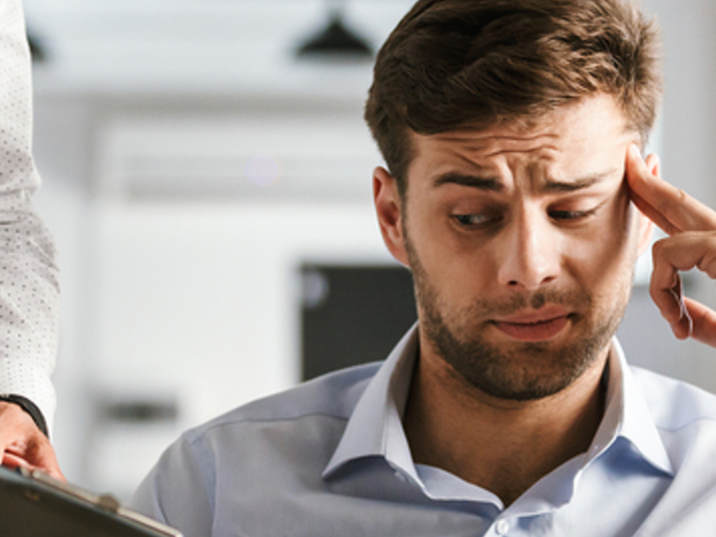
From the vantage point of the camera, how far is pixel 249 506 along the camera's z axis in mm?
1617

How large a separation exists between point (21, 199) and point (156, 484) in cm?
30

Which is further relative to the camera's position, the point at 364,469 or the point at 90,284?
the point at 90,284

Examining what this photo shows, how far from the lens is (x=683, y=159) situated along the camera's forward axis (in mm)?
6684

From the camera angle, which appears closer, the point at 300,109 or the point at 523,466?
the point at 523,466

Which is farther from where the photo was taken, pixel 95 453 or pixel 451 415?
pixel 95 453

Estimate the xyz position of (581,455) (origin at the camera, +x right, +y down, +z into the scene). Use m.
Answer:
(0.21, 0.18, 1.66)

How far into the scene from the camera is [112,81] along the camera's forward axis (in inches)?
338

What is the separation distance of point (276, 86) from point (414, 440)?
7.11 metres

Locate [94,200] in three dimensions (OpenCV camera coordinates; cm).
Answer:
(-127, -33, 851)

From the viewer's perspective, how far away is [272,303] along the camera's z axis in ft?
28.3

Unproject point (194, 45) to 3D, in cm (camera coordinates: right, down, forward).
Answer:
(-80, -109, 866)

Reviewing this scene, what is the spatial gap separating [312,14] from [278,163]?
0.74 m

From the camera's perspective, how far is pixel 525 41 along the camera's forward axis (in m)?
1.66

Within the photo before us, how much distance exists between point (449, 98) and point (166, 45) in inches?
280

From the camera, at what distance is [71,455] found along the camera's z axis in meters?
8.31

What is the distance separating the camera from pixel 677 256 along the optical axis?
1520 mm

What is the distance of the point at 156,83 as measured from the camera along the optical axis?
8618 mm

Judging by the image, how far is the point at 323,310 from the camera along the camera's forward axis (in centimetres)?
860

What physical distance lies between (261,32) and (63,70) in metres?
0.98

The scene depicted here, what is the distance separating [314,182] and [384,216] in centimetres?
696
